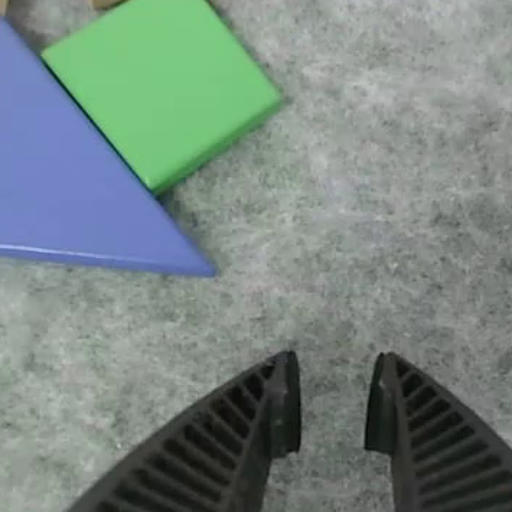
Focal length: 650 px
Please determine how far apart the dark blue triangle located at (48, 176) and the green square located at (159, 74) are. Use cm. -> ~3.1 cm
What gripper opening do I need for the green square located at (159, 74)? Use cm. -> ~3.5 cm
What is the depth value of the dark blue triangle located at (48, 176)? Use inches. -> ~5.0 in
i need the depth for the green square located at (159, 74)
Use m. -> ~0.137 m
